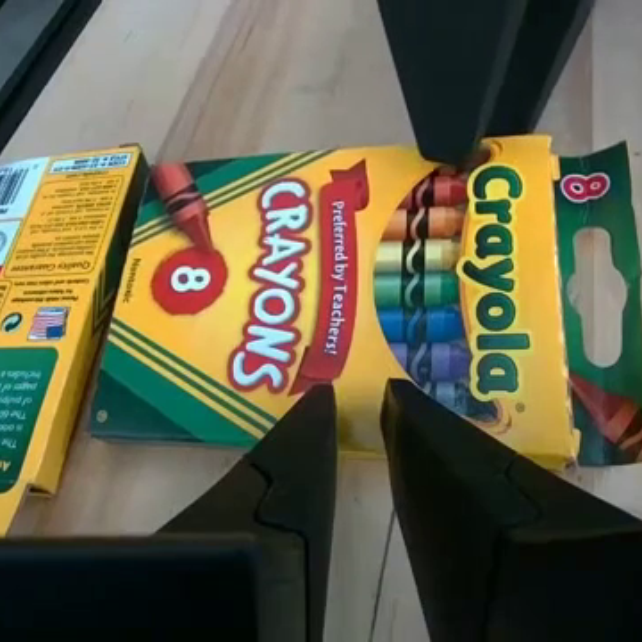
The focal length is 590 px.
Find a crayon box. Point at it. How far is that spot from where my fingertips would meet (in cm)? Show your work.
Where the fingertips would meet: pixel (371, 417), depth ≈ 10.9 cm
Crayon box: pixel (345, 268), depth ≈ 12.4 cm
Ahead = object depth − fingertip depth = 12.4 − 10.9 = 1.5 cm
Right of the fingertips ≈ -0.4 cm
Down from the fingertips ≈ -2.9 cm
Total distance = √(ahead² + right² + down²) = √(1.5² + (-0.4)² + (-2.9)²) = 3.3 cm
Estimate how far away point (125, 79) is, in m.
0.194
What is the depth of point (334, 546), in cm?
10.8
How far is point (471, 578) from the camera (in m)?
0.072
